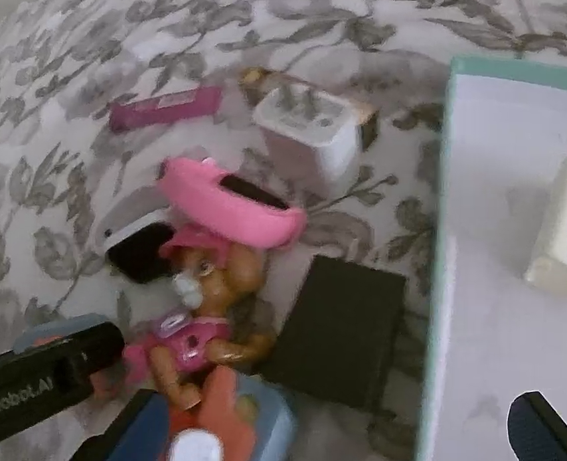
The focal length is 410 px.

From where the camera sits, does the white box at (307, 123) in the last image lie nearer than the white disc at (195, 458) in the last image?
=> no
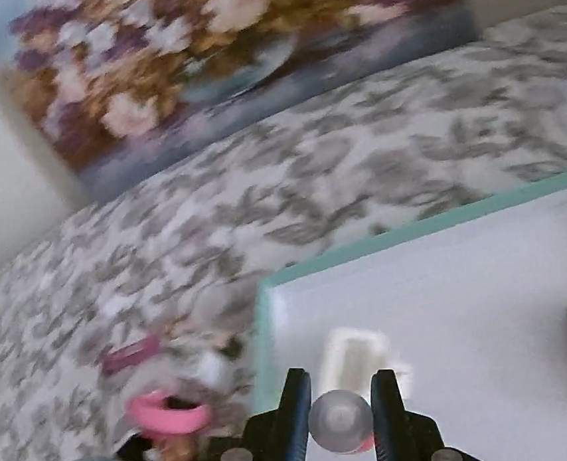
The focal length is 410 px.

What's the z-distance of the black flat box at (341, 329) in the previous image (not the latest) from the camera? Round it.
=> about 14cm
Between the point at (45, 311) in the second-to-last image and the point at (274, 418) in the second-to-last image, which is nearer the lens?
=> the point at (274, 418) in the second-to-last image
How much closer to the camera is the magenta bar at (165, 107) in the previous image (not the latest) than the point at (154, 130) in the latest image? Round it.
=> 29cm
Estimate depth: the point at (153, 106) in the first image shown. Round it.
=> about 24cm
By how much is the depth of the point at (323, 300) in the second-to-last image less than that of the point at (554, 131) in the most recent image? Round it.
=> 14cm
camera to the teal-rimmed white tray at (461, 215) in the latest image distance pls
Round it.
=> about 26cm
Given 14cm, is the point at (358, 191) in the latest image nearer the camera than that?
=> no
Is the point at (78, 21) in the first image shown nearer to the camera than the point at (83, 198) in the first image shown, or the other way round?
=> the point at (83, 198) in the first image shown
